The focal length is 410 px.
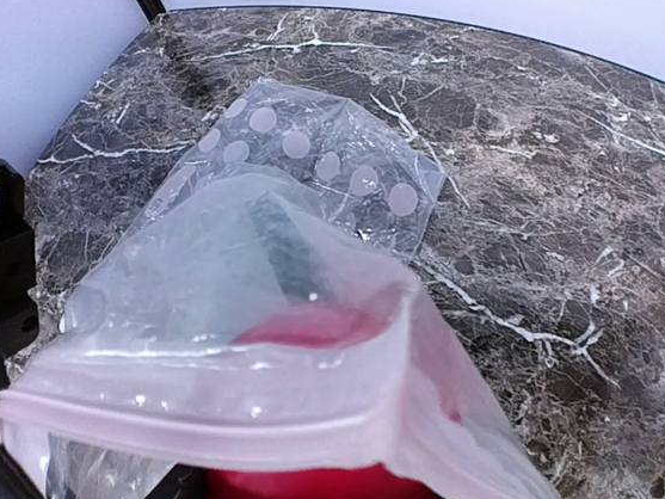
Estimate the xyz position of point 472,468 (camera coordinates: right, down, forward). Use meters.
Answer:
(0.031, 0.048, 0.078)

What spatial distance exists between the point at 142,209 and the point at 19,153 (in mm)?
308

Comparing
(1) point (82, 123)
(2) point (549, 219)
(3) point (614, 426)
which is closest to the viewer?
(3) point (614, 426)

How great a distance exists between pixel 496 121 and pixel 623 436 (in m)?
0.31

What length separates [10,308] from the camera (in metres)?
0.11

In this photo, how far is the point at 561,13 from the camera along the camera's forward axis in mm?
404

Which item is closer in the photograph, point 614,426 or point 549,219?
point 614,426

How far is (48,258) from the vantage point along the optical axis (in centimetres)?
40.0

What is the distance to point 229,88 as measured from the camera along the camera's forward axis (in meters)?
0.47

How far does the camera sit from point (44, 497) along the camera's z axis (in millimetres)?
58

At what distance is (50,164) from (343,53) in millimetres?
430

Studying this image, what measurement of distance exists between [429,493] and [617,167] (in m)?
0.39

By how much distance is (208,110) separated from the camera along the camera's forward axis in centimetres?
45.3

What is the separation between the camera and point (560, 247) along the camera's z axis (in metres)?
0.31

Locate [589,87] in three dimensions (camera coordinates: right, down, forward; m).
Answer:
(0.296, -0.189, 0.384)

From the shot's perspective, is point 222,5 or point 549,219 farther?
point 222,5

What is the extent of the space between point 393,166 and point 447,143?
0.08 meters

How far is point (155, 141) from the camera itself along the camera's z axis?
447 mm

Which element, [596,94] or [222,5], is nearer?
[596,94]

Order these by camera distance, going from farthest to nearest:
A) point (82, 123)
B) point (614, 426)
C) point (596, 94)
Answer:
point (82, 123), point (596, 94), point (614, 426)

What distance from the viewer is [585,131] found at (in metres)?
0.36

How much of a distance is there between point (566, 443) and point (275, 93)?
392 millimetres

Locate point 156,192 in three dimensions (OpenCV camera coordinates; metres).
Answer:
(-0.175, -0.058, 0.381)
